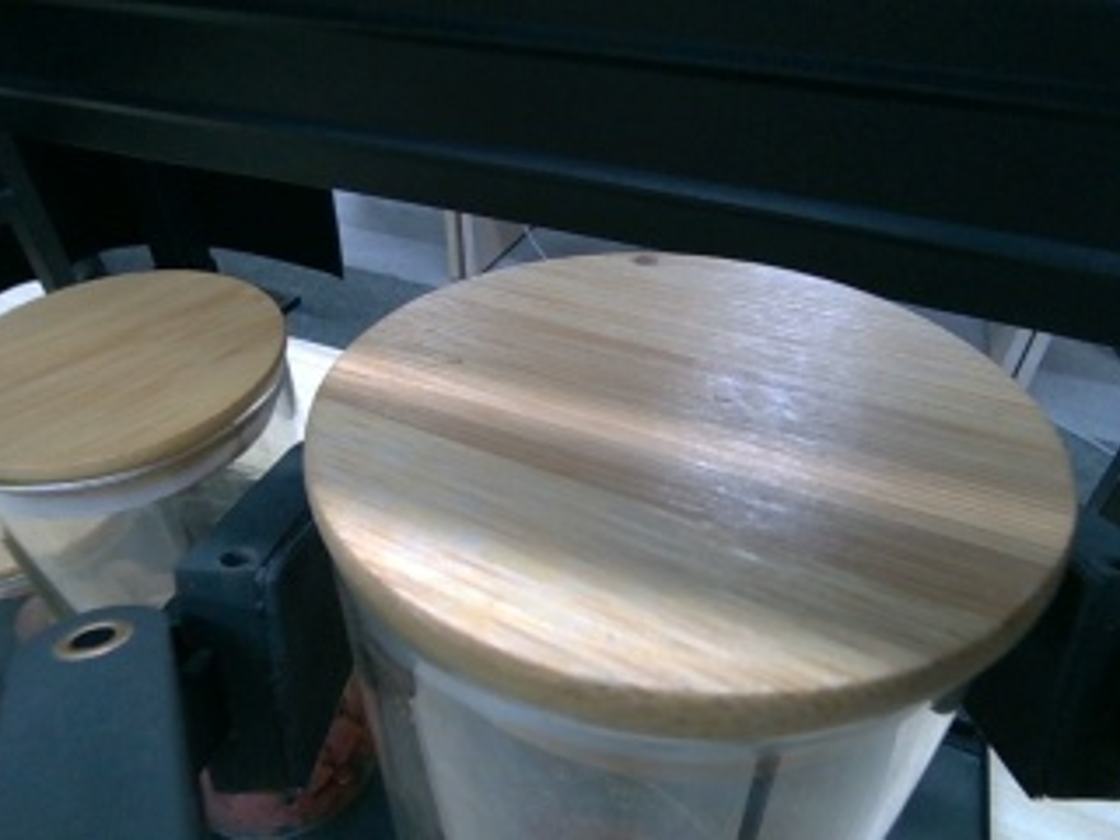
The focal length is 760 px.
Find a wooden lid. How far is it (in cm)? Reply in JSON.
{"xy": [691, 488], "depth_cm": 6.4}
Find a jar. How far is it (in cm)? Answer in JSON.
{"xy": [106, 407], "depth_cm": 14.1}
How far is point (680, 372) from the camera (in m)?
0.077
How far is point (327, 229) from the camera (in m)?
1.444
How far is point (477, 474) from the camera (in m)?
0.065
